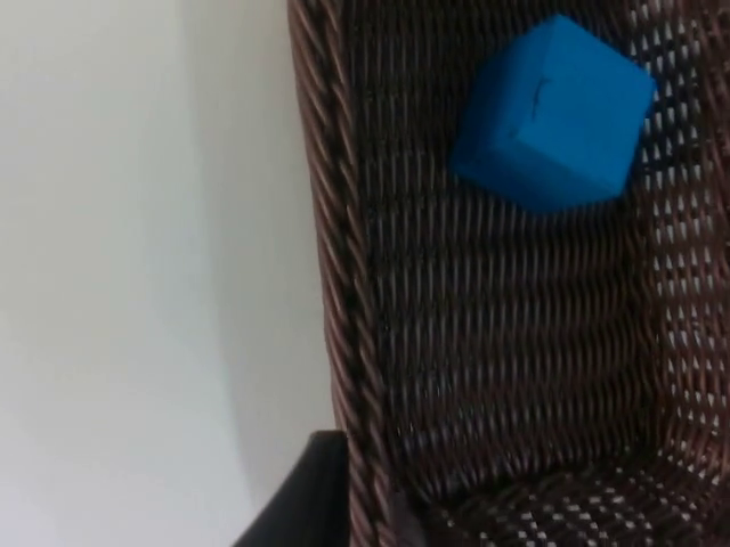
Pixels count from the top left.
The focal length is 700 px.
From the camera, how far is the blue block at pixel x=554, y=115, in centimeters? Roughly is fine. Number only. 25
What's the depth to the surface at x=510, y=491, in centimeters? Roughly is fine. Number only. 30
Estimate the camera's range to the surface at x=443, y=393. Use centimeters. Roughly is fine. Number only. 29
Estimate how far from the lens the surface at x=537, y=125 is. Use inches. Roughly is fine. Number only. 10
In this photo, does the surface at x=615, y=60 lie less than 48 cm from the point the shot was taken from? yes
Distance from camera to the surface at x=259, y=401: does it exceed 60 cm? no
